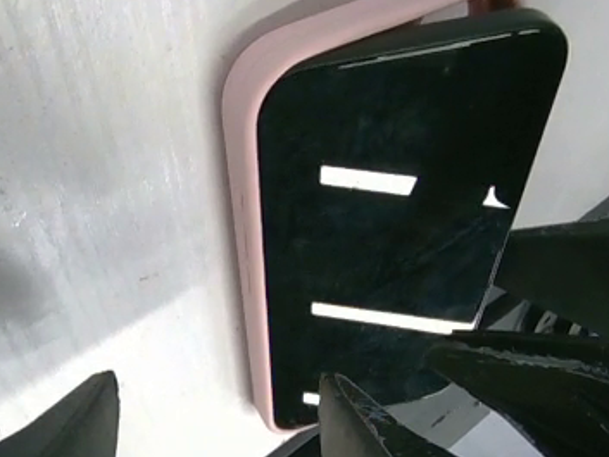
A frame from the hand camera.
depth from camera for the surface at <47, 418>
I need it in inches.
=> 4.2 inches
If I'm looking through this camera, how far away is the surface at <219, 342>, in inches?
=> 7.7 inches
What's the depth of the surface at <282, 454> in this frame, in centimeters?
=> 28.8 centimeters
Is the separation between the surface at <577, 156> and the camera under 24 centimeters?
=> No
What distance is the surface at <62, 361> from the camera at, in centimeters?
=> 15.2 centimeters
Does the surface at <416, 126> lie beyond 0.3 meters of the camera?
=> No
